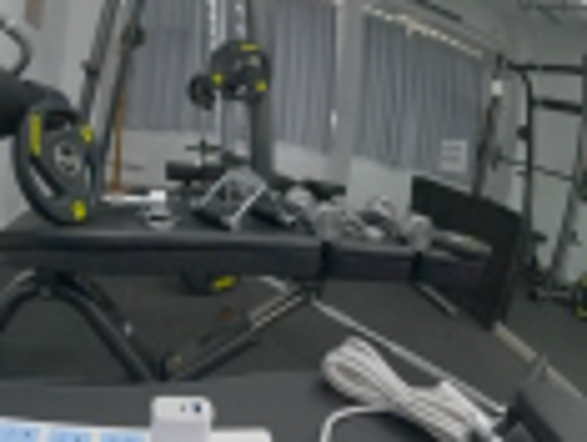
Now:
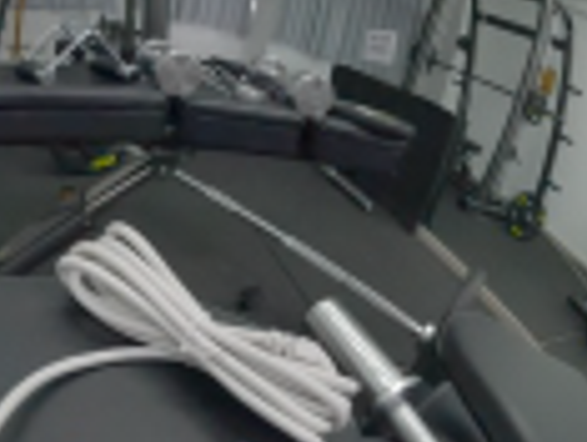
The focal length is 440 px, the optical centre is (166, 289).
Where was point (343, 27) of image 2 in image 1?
[415, 135]
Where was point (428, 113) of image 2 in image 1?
[499, 218]
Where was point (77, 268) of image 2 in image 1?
[335, 363]
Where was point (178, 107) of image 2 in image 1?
[328, 251]
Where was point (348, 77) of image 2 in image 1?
[426, 189]
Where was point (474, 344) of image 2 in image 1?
[535, 399]
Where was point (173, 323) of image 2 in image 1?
[390, 390]
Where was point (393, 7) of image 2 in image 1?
[457, 107]
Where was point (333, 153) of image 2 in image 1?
[433, 276]
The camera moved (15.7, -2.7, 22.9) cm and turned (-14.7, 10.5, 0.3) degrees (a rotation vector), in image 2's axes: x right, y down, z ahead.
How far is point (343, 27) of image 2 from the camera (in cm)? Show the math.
Match in image 1: (415, 135)
Lens distortion: too large to triangulate
Depth ≈ 389.4 cm
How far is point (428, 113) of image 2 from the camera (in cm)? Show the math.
Match in image 1: (499, 218)
Lens distortion: too large to triangulate
Depth ≈ 186.9 cm
